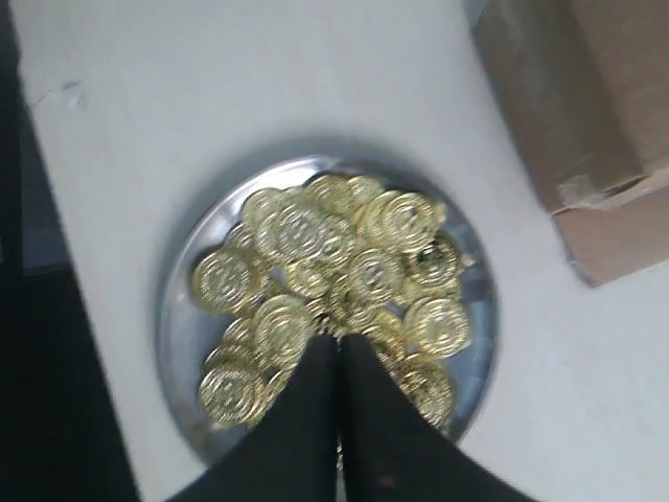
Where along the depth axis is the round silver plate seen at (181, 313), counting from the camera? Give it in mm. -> 311mm
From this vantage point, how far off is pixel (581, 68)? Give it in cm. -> 23.8cm
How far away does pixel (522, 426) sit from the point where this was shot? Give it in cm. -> 31.1cm
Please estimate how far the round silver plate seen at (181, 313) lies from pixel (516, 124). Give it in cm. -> 23.4cm
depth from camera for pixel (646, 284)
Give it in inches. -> 12.7in
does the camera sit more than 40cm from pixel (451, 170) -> no
